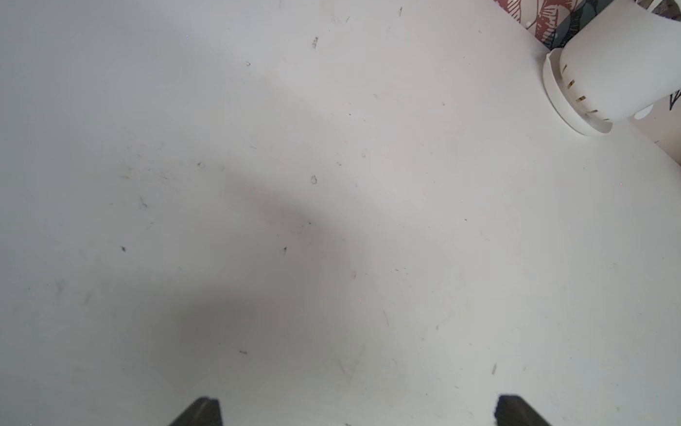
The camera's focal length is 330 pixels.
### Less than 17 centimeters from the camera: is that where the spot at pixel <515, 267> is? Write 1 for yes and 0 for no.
0

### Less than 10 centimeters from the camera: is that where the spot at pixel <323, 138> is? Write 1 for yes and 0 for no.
0

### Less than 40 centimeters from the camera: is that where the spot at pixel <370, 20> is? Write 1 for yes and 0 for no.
1

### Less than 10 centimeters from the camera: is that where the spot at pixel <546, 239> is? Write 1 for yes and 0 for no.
0

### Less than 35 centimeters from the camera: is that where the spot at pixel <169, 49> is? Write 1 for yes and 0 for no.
1

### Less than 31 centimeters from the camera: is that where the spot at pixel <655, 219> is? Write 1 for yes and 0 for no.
0

